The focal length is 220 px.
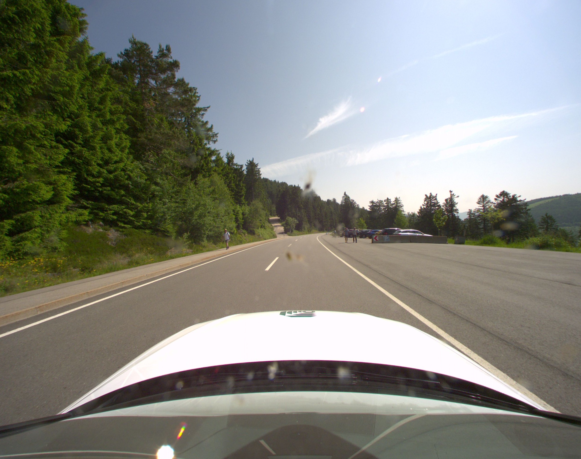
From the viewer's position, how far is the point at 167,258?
12471 mm

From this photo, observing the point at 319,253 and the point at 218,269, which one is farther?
the point at 319,253

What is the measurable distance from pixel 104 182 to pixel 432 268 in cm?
1798

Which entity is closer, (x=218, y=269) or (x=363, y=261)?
(x=218, y=269)

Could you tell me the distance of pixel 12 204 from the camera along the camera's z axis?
8291 millimetres

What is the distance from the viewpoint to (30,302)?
472 cm

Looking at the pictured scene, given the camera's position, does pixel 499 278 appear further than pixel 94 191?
No

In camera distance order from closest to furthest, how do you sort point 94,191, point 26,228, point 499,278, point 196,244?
point 499,278 → point 26,228 → point 94,191 → point 196,244

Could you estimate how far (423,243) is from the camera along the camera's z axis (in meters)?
21.3

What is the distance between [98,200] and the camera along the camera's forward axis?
1417 cm

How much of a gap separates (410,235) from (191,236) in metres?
21.7

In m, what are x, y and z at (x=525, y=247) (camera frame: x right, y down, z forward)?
(17.56, 1.41, 16.55)

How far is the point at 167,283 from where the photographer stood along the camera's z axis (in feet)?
21.5

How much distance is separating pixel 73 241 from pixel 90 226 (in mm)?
2851

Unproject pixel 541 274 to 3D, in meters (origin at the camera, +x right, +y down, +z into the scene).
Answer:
(7.69, 1.43, 6.78)

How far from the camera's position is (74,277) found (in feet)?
27.7

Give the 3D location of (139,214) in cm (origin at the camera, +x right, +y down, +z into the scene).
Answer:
(-1052, -93, 1478)

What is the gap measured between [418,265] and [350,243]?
1358cm

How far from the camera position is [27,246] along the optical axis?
25.2ft

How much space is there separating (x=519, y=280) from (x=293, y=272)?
6556mm

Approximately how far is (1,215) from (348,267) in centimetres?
1415

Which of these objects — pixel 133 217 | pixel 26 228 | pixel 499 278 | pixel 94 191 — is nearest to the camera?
pixel 499 278

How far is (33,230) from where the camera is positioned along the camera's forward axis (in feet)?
28.5
